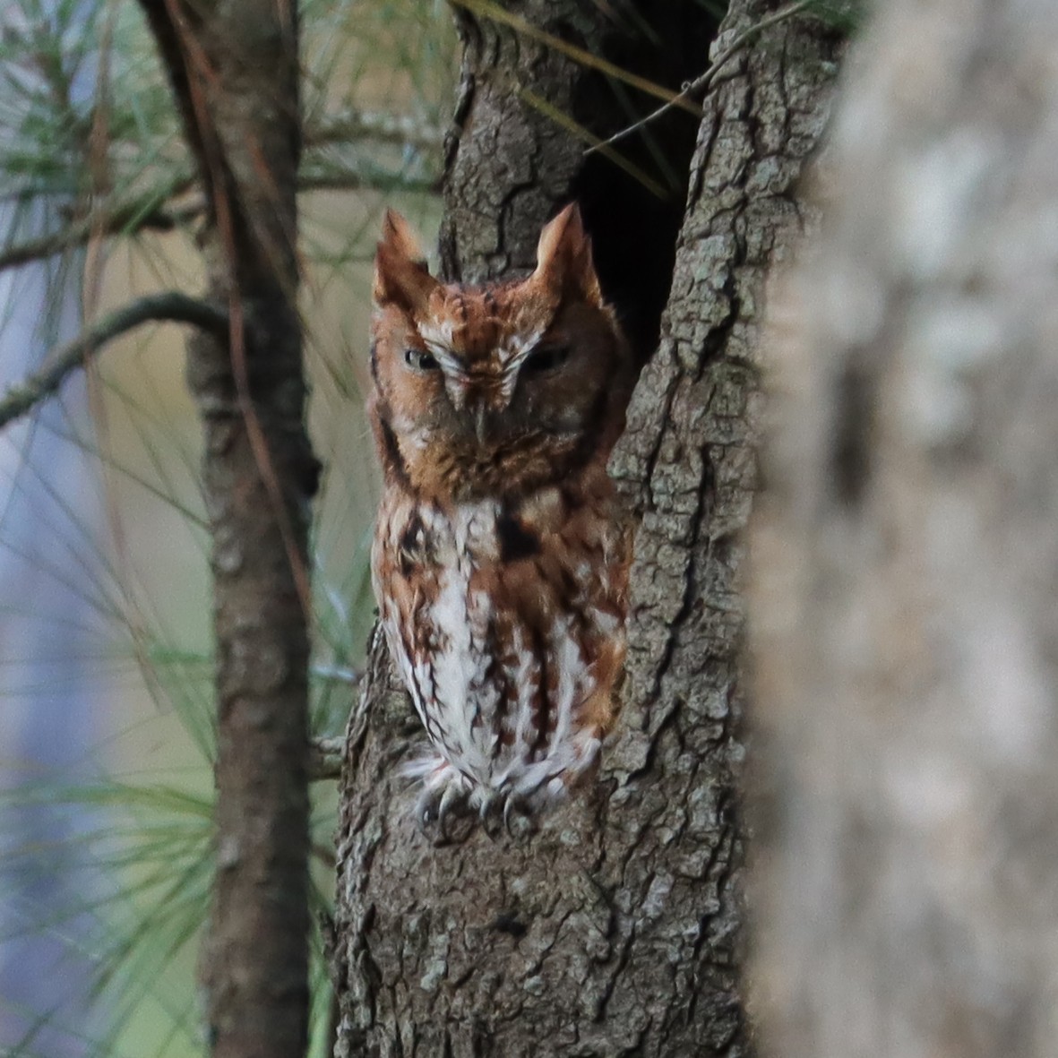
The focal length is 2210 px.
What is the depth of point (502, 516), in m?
0.661
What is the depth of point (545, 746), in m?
0.649
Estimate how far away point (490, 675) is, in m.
0.656
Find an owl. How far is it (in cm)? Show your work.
Pixel: (500, 518)
Edges: (491, 285), (508, 822)
Size in pixels = √((508 − 491)² + (822 − 285)²) = 537 px
Real size ≈ 16.0 cm
Depth = focal length × real size / size in pixels = 2210 × 16.0 / 537 = 65.8 cm
